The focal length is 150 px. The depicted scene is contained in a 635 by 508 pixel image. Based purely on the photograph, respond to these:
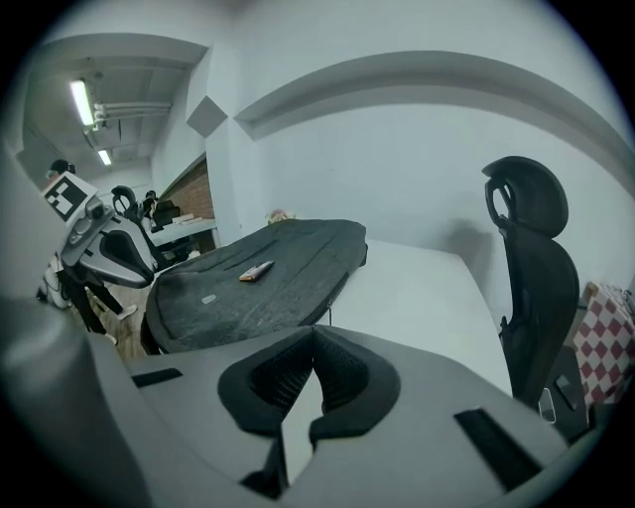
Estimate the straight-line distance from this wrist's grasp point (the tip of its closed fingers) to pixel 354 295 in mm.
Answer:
184

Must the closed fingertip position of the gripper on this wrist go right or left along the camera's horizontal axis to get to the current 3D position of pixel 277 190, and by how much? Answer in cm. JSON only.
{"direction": "left", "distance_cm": 25.7}

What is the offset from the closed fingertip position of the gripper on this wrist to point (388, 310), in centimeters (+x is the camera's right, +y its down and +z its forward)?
(12.8, 4.5, 12.1)

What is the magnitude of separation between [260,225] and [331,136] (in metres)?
0.78

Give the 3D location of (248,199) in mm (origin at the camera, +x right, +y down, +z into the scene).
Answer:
(-479, -368, 983)

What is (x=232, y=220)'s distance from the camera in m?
1.00

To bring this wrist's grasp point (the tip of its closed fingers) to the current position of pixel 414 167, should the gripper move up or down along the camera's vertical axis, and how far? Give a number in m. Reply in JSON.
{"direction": "up", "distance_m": 0.432}

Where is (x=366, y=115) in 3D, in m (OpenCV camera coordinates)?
(0.243, -0.655, 0.553)

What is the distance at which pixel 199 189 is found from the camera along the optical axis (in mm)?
1509

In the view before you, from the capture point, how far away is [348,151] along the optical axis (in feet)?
2.18

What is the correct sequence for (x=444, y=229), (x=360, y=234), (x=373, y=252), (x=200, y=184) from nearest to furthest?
(x=360, y=234), (x=373, y=252), (x=444, y=229), (x=200, y=184)

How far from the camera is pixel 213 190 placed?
1.03 meters

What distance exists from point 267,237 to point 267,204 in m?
0.75

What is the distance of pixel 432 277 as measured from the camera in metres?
0.30

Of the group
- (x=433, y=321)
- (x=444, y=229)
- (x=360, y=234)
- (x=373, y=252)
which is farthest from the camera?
(x=444, y=229)

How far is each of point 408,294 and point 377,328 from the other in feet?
0.37

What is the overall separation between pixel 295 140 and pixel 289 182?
0.26 m

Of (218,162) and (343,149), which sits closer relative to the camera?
(343,149)

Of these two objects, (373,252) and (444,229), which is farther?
(444,229)

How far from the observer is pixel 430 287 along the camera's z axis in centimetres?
27.0

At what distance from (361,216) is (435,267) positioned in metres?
0.48

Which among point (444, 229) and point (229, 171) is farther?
point (229, 171)

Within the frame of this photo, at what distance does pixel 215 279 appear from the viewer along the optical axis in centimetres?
24.4

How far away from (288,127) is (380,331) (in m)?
1.07

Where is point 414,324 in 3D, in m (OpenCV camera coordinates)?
(0.150, 0.112, 0.191)

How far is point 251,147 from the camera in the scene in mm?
898

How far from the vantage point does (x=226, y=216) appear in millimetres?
1034
